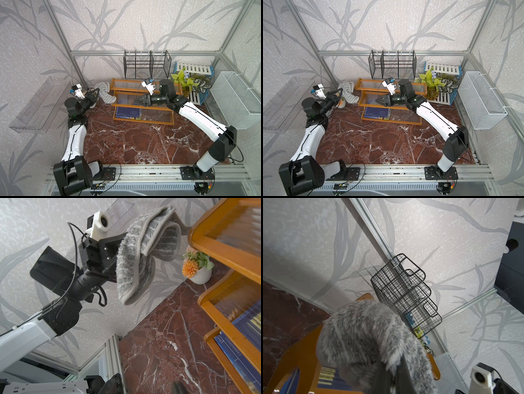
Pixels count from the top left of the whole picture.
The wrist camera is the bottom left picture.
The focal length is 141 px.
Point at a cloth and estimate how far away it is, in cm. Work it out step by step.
Pixel: (142, 251)
Opposite edges: (116, 280), (176, 214)
Size in the image = √((176 - 116)² + (280 - 214)²) = 89 px
Physical size ≈ 14.6 cm
Depth = focal length · physical size / size in the image = 141 · 14.6 / 89 = 23.1 cm
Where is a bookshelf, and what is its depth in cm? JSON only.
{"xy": [251, 261], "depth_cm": 14.9}
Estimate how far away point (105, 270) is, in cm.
27.0
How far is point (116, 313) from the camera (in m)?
0.707
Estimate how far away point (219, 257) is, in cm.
18.3
